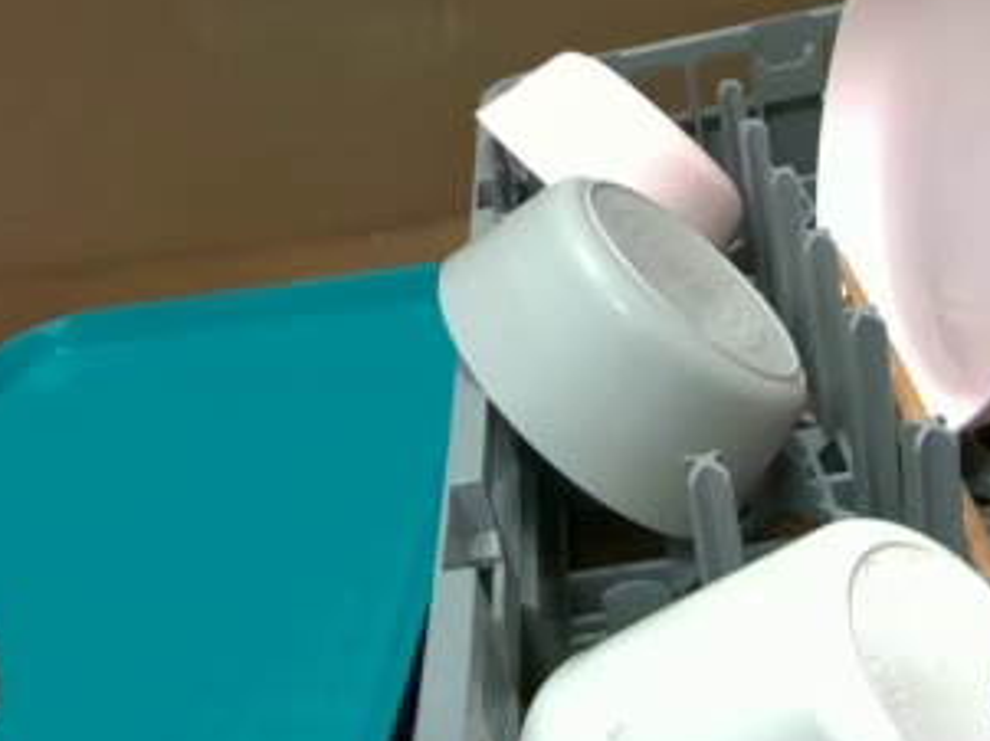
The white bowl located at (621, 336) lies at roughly 0.27 metres from the camera.
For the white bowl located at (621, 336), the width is 0.10 metres.
